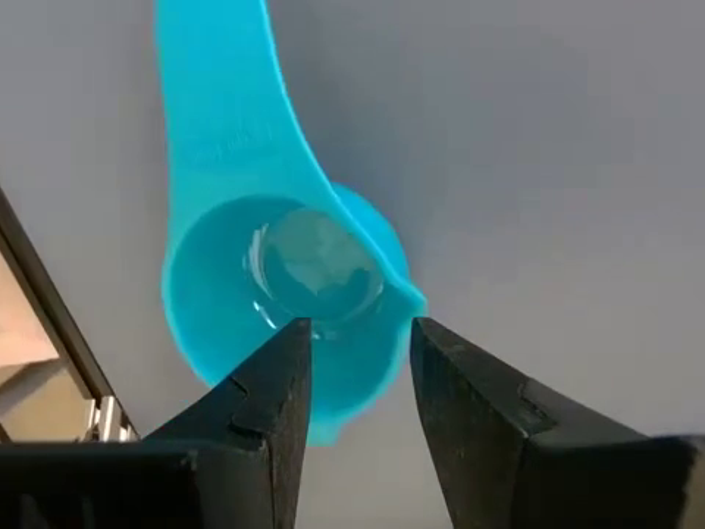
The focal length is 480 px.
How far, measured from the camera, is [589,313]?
0.493 feet

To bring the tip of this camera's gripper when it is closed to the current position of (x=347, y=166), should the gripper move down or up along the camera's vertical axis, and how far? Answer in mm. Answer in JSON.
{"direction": "up", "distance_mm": 52}

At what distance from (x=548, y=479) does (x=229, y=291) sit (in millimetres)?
110

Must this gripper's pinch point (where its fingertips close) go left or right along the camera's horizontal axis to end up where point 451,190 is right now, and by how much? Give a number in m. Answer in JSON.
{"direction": "right", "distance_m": 0.026}

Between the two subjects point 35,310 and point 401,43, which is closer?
point 401,43

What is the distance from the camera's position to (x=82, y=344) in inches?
9.18

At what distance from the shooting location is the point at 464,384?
7.8cm

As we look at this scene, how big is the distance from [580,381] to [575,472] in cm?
11.7

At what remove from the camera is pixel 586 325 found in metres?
0.151

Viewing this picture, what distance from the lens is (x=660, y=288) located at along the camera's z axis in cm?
14.2

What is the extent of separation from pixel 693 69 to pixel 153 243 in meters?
0.193

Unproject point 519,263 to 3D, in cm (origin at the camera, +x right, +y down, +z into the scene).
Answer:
(5.2, 0.0, 15.3)

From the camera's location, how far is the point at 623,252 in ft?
0.466

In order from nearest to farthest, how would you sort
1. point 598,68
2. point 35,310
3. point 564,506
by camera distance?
point 564,506
point 598,68
point 35,310

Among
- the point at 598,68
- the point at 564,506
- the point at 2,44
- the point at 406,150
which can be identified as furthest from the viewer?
the point at 2,44

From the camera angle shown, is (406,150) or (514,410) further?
(406,150)

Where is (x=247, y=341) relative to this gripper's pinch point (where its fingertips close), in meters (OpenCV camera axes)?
(-0.037, 0.005, 0.037)

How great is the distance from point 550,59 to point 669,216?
54mm

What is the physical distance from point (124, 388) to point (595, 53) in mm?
238

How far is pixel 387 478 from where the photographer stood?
0.194 m

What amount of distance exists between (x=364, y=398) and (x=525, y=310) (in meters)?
0.063

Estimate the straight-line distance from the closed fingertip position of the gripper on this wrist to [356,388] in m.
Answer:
0.029

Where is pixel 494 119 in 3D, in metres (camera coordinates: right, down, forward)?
(0.042, -0.043, 0.143)

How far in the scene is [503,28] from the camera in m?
0.136

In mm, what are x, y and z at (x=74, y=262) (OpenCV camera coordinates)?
(-132, -1, 219)

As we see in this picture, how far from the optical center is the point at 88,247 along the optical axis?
0.214 m

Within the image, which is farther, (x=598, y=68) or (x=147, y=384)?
(x=147, y=384)
